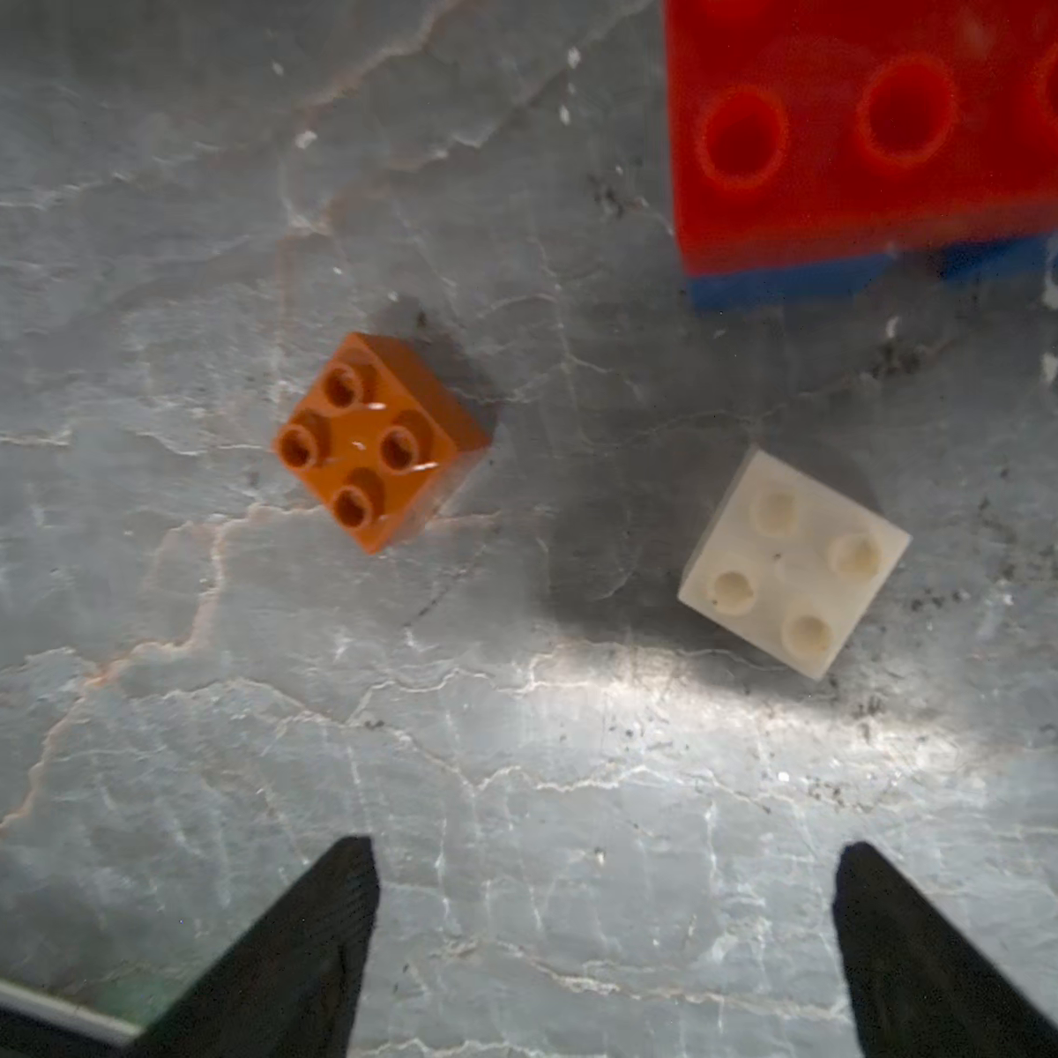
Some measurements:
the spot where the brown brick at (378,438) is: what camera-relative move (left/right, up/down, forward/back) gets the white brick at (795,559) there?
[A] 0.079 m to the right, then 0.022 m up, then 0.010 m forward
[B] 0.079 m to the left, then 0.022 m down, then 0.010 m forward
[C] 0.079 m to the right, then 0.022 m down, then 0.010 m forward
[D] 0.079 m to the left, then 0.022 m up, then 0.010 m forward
D

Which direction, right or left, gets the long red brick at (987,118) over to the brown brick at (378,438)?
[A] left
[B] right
A

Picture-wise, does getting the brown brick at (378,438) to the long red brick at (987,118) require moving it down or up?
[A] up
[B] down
A

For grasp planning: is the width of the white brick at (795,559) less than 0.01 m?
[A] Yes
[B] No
B

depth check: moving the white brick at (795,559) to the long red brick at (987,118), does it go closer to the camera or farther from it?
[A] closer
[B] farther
A

